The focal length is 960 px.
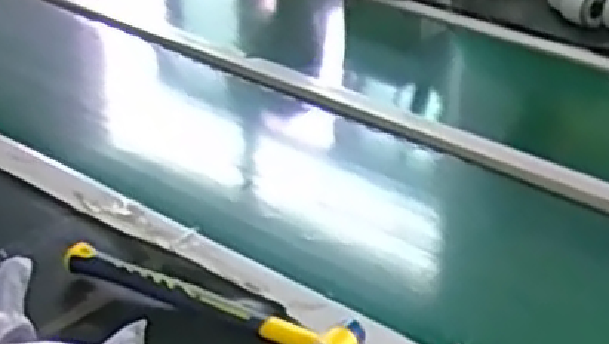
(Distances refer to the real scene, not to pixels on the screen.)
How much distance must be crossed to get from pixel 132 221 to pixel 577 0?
804 mm

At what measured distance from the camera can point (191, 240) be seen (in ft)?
2.755

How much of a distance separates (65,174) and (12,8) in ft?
1.767

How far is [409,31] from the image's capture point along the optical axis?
151.9 cm

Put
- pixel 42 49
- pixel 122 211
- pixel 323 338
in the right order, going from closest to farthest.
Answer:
1. pixel 323 338
2. pixel 122 211
3. pixel 42 49

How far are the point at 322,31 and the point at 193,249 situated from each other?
1600mm

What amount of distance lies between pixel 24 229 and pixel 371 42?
2.548 ft

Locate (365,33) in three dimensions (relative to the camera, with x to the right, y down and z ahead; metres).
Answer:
(0.094, -0.215, 1.482)

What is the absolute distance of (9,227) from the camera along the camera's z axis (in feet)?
2.792

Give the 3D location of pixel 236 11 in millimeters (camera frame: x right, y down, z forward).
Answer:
(-159, -377, 2267)

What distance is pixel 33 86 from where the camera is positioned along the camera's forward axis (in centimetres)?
135.9

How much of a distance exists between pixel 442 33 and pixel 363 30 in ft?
0.505

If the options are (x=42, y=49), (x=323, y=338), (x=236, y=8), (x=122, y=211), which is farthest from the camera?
(x=236, y=8)

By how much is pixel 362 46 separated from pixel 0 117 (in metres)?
0.539

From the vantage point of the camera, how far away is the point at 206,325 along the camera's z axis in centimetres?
72.0

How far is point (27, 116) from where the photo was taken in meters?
1.389

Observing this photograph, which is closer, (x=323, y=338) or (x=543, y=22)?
(x=323, y=338)

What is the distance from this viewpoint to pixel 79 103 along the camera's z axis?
4.515 feet

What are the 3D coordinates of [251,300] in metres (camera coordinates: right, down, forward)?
(-0.040, 0.098, 0.758)

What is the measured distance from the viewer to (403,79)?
1.605 m

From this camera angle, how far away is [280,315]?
2.410 ft

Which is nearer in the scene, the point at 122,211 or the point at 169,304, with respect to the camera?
the point at 169,304

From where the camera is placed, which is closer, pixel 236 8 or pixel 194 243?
pixel 194 243
